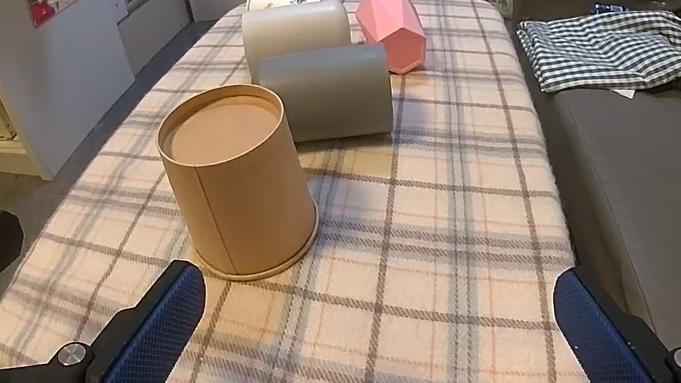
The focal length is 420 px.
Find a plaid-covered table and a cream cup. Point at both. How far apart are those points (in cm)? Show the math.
Plaid-covered table: at (436, 233), depth: about 26.4 cm
Cream cup: at (297, 28), depth: about 38.8 cm
Offset across the image: about 20.4 cm
Depth offset = 38.8 - 26.4 = 12.4 cm
Straight-line distance = sqrt(offset across the image^2 + depth offset^2) = sqrt(20.4^2 + 12.4^2) = 23.9 cm
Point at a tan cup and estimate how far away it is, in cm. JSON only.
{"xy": [239, 182], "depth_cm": 20.1}
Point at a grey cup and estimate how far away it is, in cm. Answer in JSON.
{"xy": [327, 93], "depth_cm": 30.1}
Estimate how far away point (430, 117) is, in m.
0.360
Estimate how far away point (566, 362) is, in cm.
18.5
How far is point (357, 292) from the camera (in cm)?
23.1
